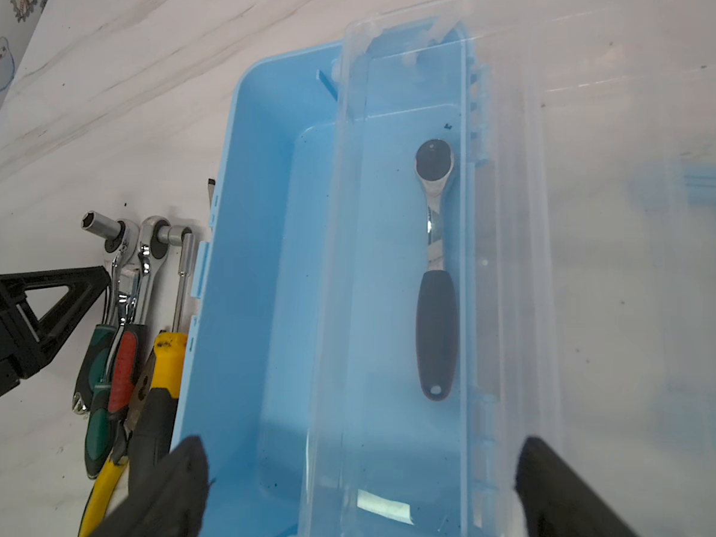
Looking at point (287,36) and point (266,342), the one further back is point (287,36).
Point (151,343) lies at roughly 0.34 metres from the camera.
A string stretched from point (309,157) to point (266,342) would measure 0.13 metres.
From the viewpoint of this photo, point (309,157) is 0.31 metres away.
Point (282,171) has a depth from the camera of 0.30 metres.
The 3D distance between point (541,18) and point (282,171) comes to 0.21 metres.
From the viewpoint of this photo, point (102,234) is 0.35 metres away.
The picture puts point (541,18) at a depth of 0.27 metres.
